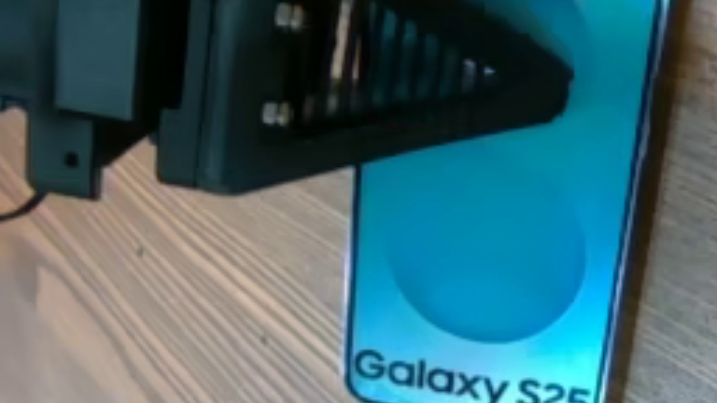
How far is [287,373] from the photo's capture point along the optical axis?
36.1 cm

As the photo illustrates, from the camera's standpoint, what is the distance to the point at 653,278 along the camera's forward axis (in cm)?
21.4

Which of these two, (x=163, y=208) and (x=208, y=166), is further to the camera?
(x=163, y=208)

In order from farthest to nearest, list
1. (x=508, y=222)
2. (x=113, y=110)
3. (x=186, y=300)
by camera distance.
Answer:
1. (x=186, y=300)
2. (x=508, y=222)
3. (x=113, y=110)

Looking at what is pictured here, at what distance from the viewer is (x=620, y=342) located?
22.6 centimetres

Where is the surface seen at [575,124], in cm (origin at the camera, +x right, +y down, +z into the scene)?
(5.1, -1.8, 20.8)

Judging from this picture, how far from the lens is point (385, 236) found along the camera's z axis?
0.233 m

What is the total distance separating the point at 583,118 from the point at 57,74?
0.110m

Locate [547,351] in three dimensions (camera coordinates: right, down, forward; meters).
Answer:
(0.048, 0.038, 0.226)

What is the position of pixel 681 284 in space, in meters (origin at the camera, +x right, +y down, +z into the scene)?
(0.077, 0.020, 0.208)

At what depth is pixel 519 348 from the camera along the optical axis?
0.229 m

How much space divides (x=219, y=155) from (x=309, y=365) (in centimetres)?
17.3

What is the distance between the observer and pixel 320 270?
331mm

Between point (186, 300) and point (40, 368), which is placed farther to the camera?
point (40, 368)

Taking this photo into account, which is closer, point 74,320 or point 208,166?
point 208,166

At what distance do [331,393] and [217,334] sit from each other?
8.1 cm

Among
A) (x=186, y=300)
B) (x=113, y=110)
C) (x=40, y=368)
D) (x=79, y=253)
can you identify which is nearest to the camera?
(x=113, y=110)

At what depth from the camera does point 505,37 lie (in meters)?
0.193

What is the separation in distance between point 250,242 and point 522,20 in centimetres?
18.9

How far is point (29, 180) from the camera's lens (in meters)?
0.183

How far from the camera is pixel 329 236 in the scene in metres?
0.322

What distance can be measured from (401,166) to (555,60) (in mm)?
49

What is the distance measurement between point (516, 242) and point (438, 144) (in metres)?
0.037
